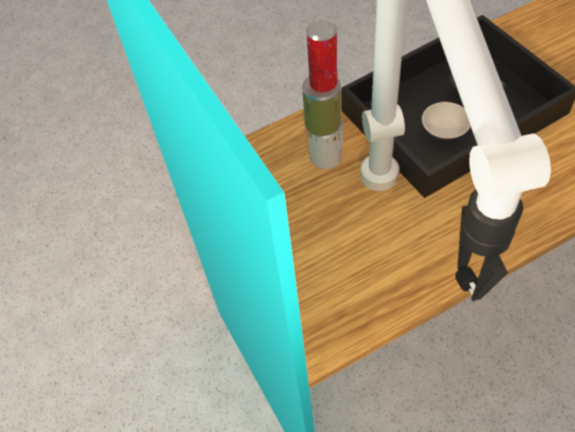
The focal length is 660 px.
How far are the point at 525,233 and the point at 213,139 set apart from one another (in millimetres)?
770

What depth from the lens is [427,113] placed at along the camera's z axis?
4.761ft

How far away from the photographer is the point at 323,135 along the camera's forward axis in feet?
4.322

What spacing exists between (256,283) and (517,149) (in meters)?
0.448

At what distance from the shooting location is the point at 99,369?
1989 millimetres

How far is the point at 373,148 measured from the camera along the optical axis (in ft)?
4.249

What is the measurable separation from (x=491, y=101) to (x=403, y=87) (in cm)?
81.7

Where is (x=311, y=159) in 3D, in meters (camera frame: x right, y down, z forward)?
(0.051, -0.123, 1.417)

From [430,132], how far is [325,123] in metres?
0.262

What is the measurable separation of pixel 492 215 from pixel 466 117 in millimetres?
708

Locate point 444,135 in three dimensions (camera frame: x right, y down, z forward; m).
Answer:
(0.343, -0.177, 1.438)

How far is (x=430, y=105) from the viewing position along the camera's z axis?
58.87 inches

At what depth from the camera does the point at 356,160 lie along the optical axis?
1.425 metres

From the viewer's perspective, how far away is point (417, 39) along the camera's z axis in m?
2.700

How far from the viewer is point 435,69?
5.111 ft

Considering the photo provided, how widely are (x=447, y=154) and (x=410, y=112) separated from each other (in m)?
0.143

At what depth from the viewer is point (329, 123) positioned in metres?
1.294

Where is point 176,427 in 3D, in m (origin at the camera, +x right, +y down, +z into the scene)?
(-0.318, 0.605, 1.874)
